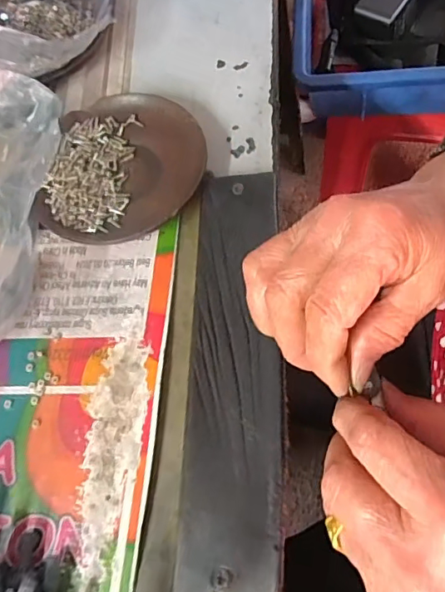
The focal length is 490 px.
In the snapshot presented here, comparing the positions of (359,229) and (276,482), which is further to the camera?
(276,482)

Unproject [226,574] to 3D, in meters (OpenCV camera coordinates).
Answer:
(0.007, 0.125, 0.252)

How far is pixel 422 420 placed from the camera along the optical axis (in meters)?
0.206

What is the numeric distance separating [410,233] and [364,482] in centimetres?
9.7

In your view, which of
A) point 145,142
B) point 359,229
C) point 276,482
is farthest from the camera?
point 145,142

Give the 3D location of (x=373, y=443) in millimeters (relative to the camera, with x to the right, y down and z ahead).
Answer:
(59, 53, 186)

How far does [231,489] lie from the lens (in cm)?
26.1

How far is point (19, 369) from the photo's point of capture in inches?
12.43

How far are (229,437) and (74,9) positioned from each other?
1.154ft

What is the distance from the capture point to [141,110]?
345 millimetres

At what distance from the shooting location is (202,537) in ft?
0.848

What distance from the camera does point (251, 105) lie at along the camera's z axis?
34.0 centimetres

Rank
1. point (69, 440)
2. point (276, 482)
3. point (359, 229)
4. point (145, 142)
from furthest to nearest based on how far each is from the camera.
point (145, 142), point (69, 440), point (276, 482), point (359, 229)

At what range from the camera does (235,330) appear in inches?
11.26

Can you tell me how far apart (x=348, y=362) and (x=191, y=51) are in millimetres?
282

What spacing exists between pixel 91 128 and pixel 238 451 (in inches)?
9.31

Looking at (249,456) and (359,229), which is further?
(249,456)

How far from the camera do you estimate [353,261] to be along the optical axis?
186mm

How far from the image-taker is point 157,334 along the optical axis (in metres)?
0.300

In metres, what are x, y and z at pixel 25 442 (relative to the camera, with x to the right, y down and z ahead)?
(-0.101, 0.074, 0.303)

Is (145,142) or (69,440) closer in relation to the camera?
(69,440)

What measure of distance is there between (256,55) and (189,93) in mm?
61

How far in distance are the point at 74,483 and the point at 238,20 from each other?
0.342m
